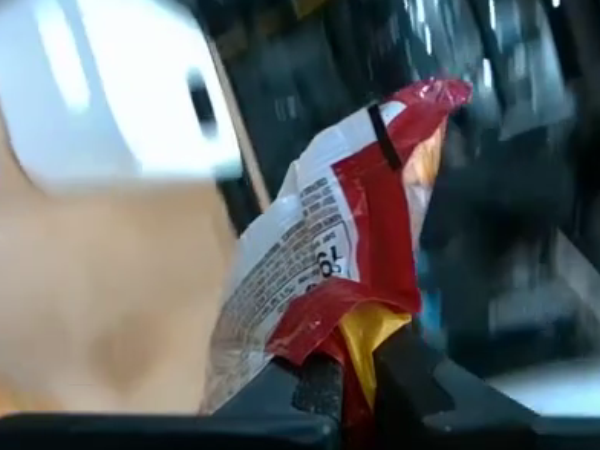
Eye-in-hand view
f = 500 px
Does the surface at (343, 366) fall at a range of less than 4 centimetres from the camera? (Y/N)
N
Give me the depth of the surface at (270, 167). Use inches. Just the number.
137.9
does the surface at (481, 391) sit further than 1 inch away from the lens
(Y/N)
Y
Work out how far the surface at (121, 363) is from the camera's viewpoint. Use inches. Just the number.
13.7
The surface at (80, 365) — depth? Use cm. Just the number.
31.3
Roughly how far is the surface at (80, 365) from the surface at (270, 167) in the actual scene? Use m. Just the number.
3.228
